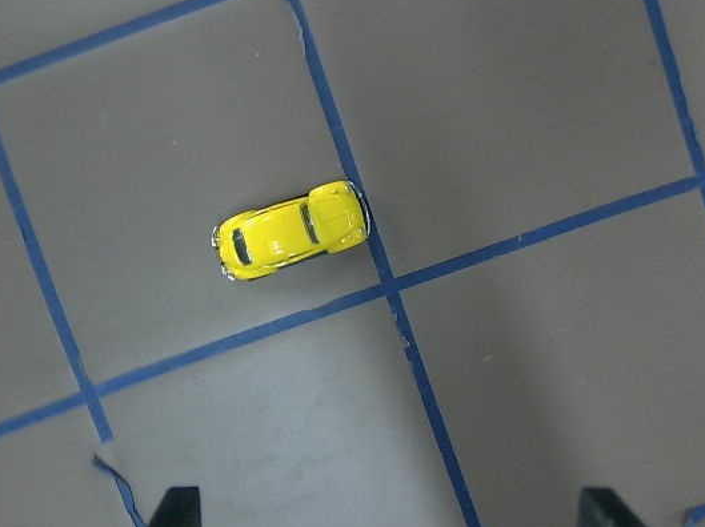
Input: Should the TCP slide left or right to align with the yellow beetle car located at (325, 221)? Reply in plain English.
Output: With the gripper as reference, the yellow beetle car located at (325, 221) sits to the left.
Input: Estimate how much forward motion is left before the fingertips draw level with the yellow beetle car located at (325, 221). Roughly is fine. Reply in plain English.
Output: Looking down the gripper's axis, the fingertips are behind the yellow beetle car located at (325, 221) by 0.24 m.
